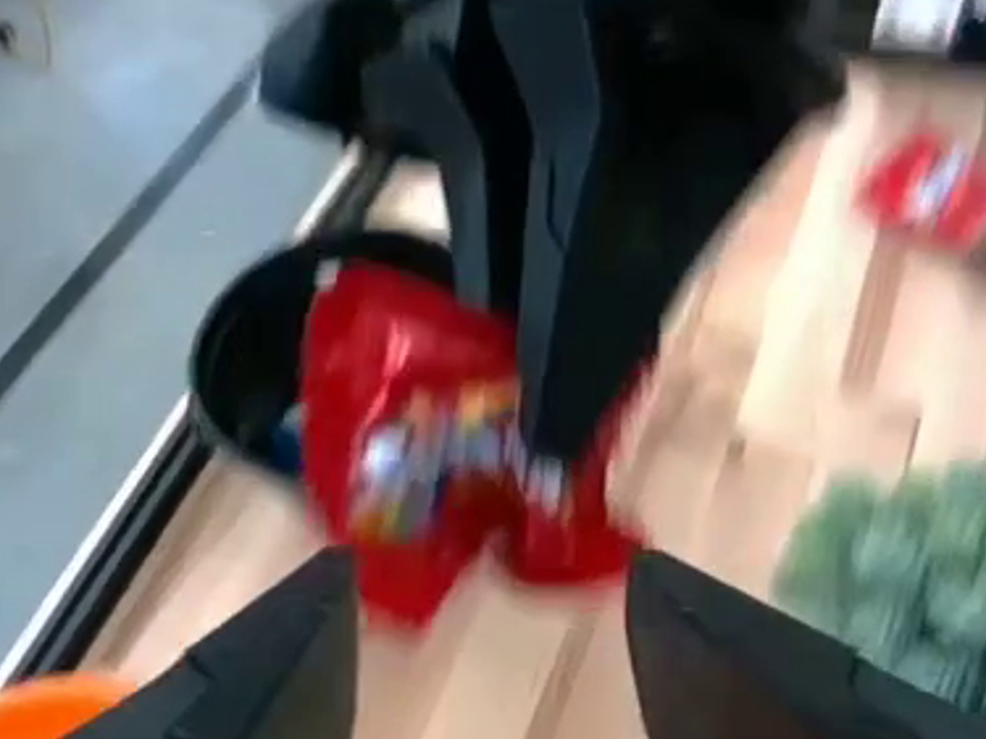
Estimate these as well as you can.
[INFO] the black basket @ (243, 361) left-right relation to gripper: left
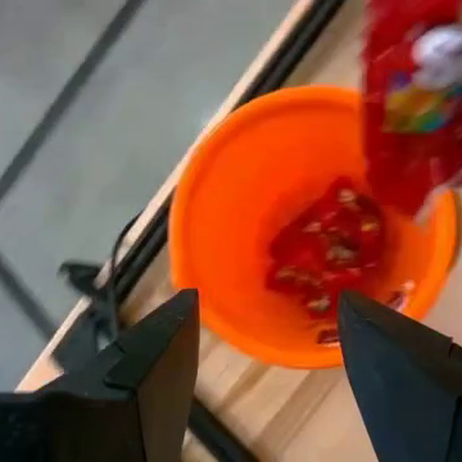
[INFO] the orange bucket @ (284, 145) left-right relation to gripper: right
